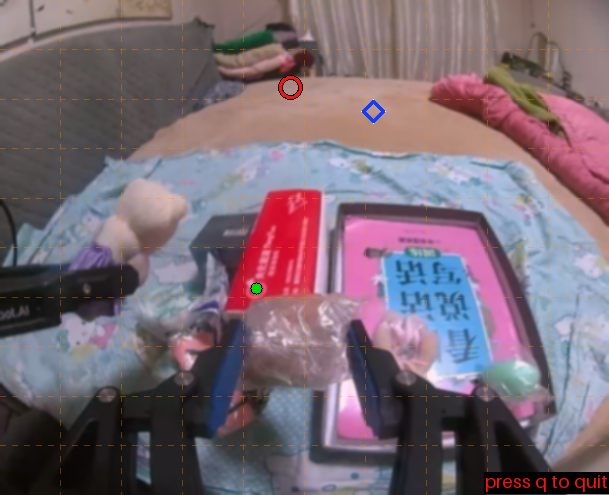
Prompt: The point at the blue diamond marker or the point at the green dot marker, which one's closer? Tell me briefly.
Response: That's the point at the green dot marker.

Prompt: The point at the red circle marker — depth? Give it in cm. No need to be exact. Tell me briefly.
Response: Its depth is about 129 cm.

